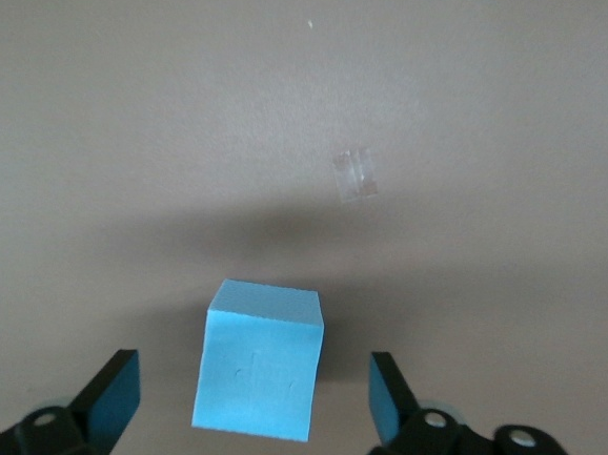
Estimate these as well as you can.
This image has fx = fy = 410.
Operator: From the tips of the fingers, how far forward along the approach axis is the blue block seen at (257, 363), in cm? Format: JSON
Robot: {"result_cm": 4.2}
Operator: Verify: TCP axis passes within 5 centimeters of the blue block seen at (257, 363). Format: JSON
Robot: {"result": true}
